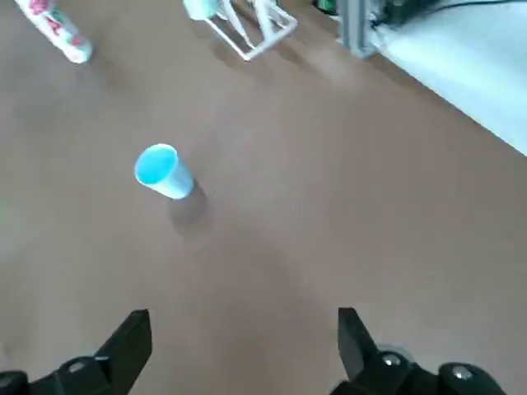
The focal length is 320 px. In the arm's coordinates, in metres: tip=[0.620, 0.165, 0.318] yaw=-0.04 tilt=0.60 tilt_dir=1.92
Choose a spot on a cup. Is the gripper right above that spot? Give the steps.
Cup: at (173, 177)
Where the gripper would land: (319, 332)
Offset right in the picture: about -0.206 m
Offset up in the picture: about 0.232 m
Picture right, in the arm's axes = (cos(yaw), sin(yaw)) = (cos(-0.04), sin(-0.04)) = (0.999, -0.040)
Picture up, in the arm's axes = (-sin(yaw), cos(yaw)) = (0.040, 0.999)
Move = offset right * picture right + offset up * picture up = -0.206 * (0.999, -0.040) + 0.232 * (0.040, 0.999) = (-0.197, 0.240) m
Goal = tip + move = (0.620, 0.165) + (-0.197, 0.240) = (0.423, 0.405) m
Distance to move = sqrt((-0.197)^2 + 0.240^2) = 0.310 m
Lined up (within 0.02 m)? 0.310 >= 0.02, so no
